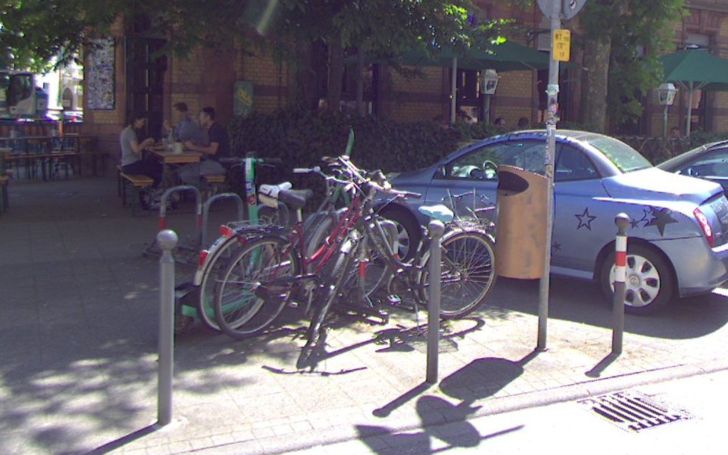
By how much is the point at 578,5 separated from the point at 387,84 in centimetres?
1034

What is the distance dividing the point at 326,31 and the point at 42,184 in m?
6.28

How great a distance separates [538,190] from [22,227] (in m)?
6.13

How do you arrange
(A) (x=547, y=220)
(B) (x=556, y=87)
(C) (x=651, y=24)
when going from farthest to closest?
(B) (x=556, y=87)
(C) (x=651, y=24)
(A) (x=547, y=220)

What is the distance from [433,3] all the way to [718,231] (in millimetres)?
5394

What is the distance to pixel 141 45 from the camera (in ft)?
41.7

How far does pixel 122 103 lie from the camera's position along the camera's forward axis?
1525cm

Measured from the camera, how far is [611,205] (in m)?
6.27

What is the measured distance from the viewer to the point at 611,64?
13577 millimetres

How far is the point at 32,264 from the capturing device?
6.79 meters

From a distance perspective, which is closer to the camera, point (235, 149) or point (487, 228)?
point (487, 228)

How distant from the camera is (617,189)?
630cm

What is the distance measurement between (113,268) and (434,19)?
4.58m

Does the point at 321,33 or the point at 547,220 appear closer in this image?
the point at 547,220

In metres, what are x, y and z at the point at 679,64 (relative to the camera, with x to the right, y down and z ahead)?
(6.52, -3.21, 14.46)

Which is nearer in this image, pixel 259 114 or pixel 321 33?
pixel 321 33

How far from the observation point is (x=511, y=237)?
5.72 m

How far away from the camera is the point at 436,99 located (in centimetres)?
1547

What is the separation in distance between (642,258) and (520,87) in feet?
38.3

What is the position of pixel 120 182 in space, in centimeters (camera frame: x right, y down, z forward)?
(-418, -78, 1314)

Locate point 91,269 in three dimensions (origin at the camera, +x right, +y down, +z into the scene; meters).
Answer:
(-2.36, 0.33, 6.72)

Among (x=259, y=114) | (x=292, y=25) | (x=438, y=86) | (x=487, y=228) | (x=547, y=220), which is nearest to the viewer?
(x=547, y=220)

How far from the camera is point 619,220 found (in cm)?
625
